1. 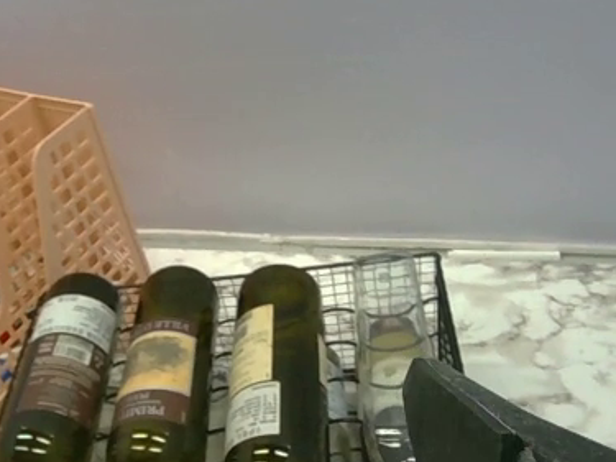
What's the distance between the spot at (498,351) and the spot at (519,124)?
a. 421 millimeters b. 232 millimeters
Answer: b.
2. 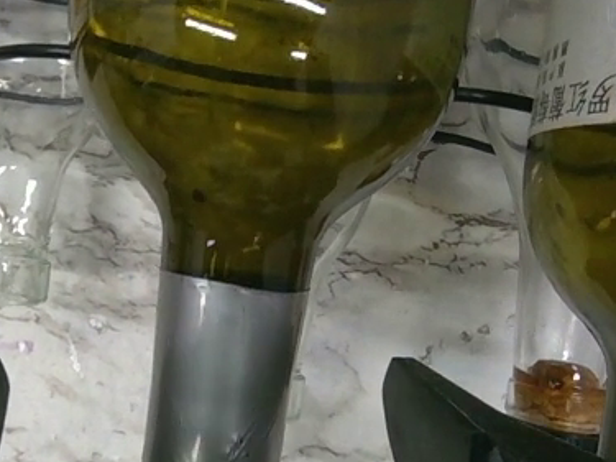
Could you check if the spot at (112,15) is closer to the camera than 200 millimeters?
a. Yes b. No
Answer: a.
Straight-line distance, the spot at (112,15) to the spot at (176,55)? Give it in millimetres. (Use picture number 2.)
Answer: 15 millimeters
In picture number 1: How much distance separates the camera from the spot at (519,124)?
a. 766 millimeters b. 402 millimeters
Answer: a.
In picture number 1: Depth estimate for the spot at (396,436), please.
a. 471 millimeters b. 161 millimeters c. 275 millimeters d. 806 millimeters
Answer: a.
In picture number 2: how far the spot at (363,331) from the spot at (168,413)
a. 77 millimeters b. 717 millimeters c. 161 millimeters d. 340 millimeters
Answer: c.
